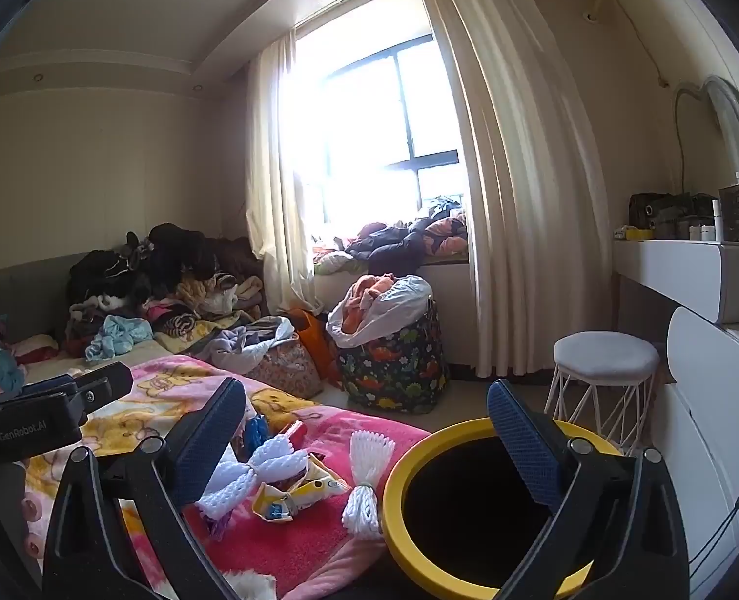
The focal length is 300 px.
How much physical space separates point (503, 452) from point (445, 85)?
152.2 cm

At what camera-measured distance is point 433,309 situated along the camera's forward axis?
1348mm

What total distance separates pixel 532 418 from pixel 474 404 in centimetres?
135.7

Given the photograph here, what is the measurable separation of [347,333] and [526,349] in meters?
0.824

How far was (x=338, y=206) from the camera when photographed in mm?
2624

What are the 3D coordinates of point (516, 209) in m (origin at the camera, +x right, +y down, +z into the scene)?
(0.631, -0.387, 1.132)

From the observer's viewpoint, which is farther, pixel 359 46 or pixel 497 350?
pixel 359 46

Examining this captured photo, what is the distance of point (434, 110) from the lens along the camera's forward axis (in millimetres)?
2016

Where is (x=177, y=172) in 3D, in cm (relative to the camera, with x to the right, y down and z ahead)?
(-175.6, -117.1, 215.3)

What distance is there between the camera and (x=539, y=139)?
3.360 feet

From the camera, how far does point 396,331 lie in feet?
3.982

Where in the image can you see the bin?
[418, 554]

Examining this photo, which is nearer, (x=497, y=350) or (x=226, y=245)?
(x=497, y=350)

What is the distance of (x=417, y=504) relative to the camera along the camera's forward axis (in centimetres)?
27.2

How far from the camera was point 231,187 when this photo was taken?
7.835 ft

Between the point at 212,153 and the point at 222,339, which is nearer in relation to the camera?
the point at 222,339

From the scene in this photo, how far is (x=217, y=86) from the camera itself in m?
2.127

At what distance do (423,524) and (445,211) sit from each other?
5.073ft
